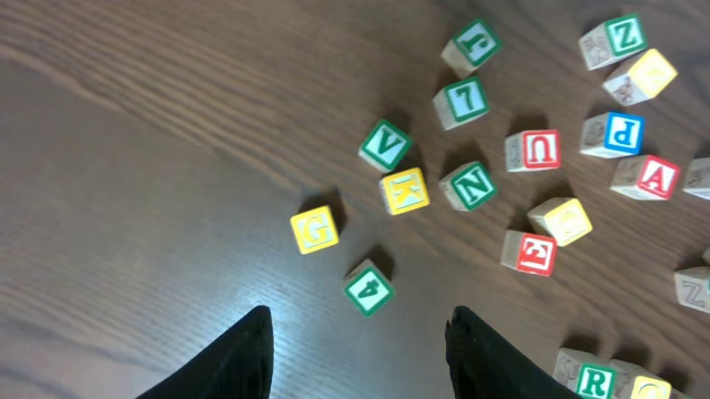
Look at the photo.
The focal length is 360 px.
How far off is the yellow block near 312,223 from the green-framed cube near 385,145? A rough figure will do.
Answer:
3 in
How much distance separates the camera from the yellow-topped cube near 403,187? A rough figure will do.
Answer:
11 in
